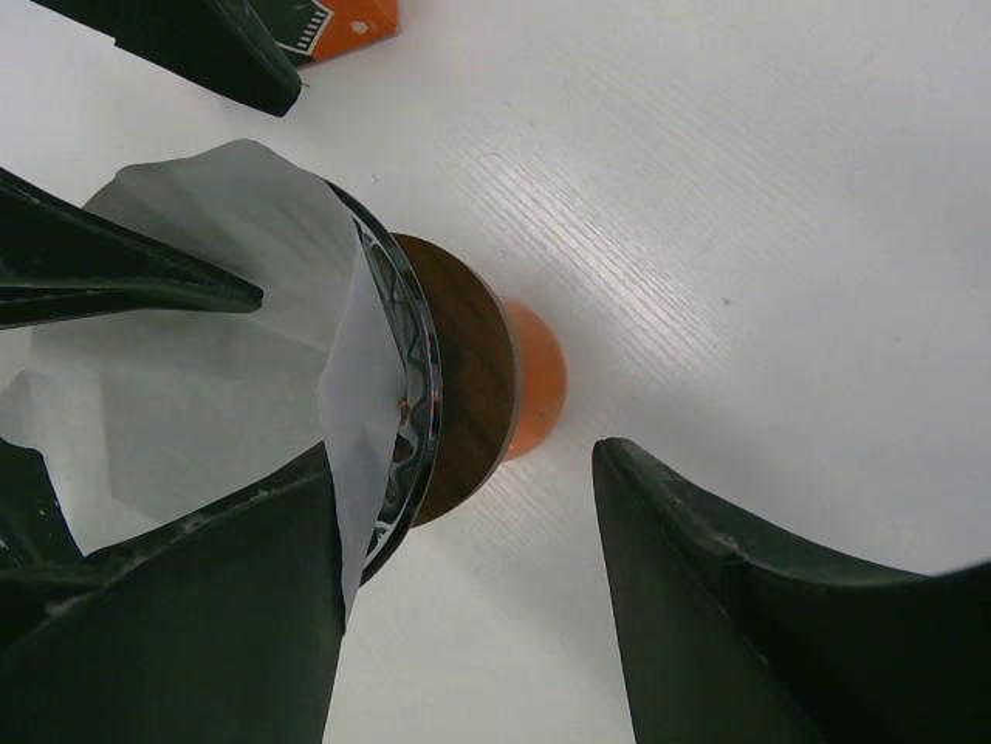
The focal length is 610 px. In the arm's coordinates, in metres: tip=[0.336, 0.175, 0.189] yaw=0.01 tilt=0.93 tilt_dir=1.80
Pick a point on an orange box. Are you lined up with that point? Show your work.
Orange box: pixel (312, 30)
Spot straight below the gripper: (523, 429)
Gap right in the picture ≈ -0.149 m
Gap up in the picture ≈ 0.215 m
Picture right, in the arm's axes = (cos(yaw), sin(yaw)) = (cos(0.01), sin(0.01)) = (1.000, 0.010)
Picture up, in the arm's axes = (-sin(yaw), cos(yaw)) = (-0.010, 1.000)
Move = gap right · picture right + gap up · picture up = -0.149 · (1.000, 0.010) + 0.215 · (-0.010, 1.000) = (-0.151, 0.214) m
Goal = tip + move = (0.336, 0.175) + (-0.151, 0.214) = (0.185, 0.389) m
Distance to move = √((-0.151)² + 0.214²) = 0.262 m
Lined up (within 0.02 m)? 0.262 ≥ 0.02, so no
